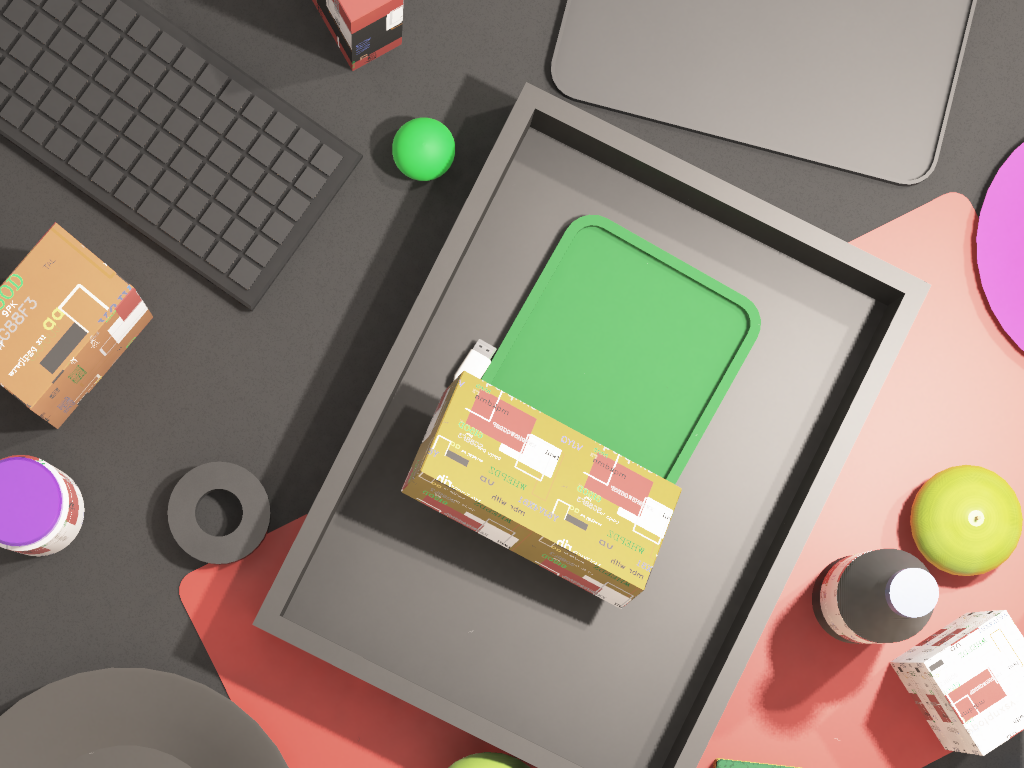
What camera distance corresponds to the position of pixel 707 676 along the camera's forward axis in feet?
6.88

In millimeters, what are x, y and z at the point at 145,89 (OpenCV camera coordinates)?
(-248, -199, 2110)

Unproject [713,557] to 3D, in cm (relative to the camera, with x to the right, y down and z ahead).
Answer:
(13.7, 11.8, 211.2)

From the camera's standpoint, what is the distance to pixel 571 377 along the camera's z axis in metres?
2.12

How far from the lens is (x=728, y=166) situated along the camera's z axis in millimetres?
2140

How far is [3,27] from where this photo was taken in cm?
210.9

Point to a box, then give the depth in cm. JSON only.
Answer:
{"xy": [63, 325], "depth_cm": 194.0}

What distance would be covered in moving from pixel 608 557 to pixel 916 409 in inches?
10.04

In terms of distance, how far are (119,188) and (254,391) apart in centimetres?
16.4

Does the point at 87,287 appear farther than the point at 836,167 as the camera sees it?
No

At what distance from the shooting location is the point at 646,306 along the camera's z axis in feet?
6.96

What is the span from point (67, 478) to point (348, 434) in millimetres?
187

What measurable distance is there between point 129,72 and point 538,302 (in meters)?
0.32

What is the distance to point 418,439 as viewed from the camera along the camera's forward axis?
6.922 feet

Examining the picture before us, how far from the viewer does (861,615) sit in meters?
1.96

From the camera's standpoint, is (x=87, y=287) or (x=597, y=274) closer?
(x=87, y=287)

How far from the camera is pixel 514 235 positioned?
6.971 ft

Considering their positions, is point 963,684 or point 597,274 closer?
point 963,684
